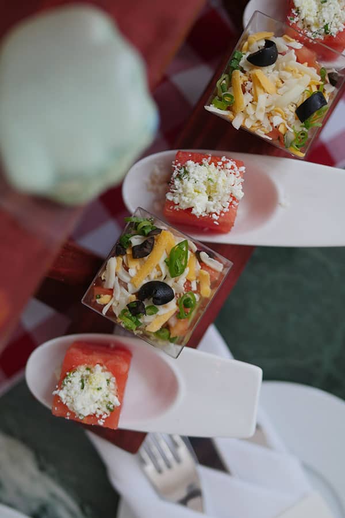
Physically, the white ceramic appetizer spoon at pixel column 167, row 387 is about 13 centimeters in length.
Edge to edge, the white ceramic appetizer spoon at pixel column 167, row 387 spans 5 centimeters.
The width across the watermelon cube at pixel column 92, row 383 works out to 3 centimeters.
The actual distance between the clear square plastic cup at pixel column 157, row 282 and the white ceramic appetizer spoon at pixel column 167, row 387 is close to 7 centimeters.
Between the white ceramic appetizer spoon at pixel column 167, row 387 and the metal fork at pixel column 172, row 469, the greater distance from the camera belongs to the metal fork.
